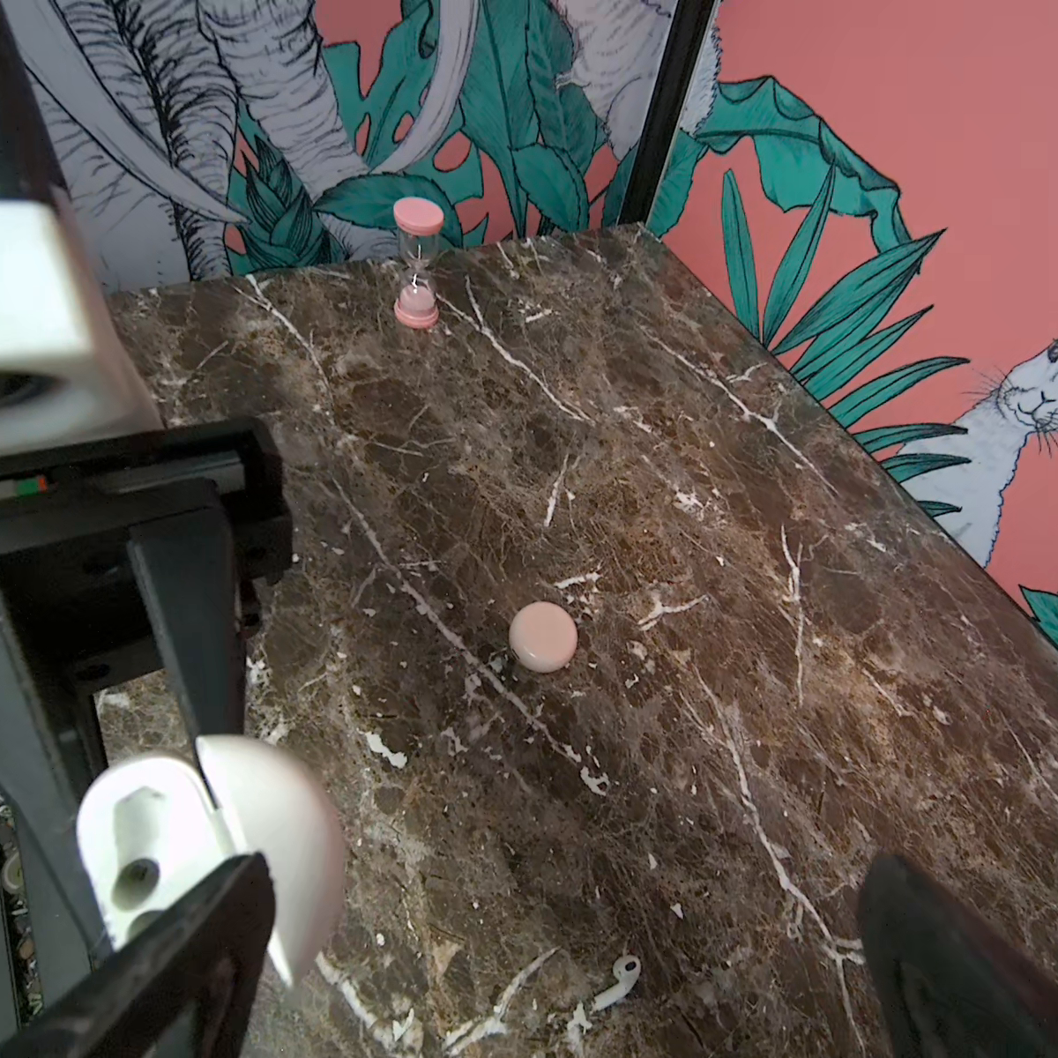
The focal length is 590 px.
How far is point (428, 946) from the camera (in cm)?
32.5
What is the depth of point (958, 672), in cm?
51.0
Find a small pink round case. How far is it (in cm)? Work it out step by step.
Position in the image: (543, 636)
Edges: (509, 637), (577, 637)
Size in the image = 577 - 509 = 68 px
Physical size ≈ 4.9 cm
Distance from the camera = focal length × physical size / size in the image = 590 × 4.9 / 68 = 42.5 cm
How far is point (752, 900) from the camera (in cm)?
37.4
